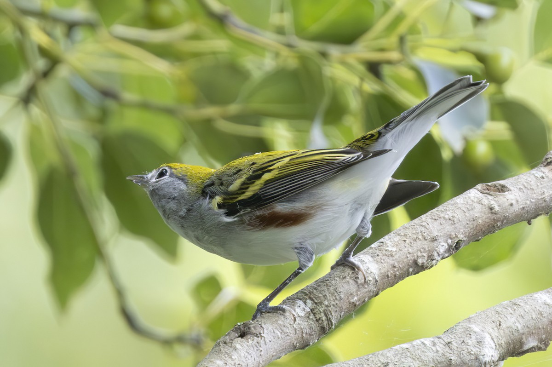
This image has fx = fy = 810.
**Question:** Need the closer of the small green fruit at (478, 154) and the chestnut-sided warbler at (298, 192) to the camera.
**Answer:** the chestnut-sided warbler

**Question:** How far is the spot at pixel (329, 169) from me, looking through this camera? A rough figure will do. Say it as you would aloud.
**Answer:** twenty-three centimetres

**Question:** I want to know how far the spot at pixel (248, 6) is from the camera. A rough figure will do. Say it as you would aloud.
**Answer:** twenty-eight centimetres

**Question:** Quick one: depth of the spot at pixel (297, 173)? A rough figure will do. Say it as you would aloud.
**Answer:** twenty-four centimetres

